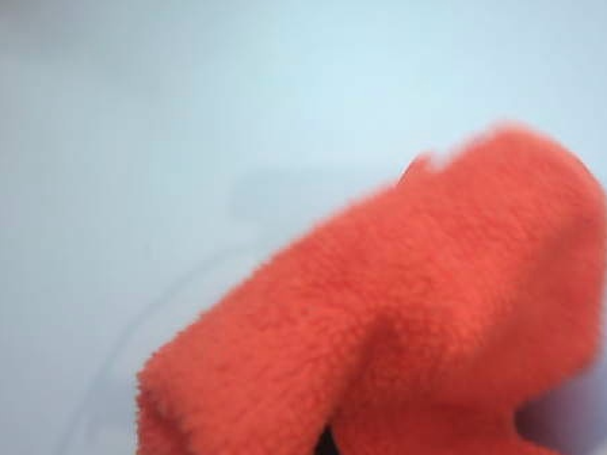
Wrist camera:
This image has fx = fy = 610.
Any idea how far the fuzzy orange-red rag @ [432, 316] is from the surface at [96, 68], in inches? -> 13
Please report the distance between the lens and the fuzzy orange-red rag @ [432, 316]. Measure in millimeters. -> 118
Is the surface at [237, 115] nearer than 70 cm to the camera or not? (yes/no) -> yes
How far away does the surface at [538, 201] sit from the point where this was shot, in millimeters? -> 141
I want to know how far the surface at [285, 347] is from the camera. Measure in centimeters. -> 10
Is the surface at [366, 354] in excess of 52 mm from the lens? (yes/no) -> yes
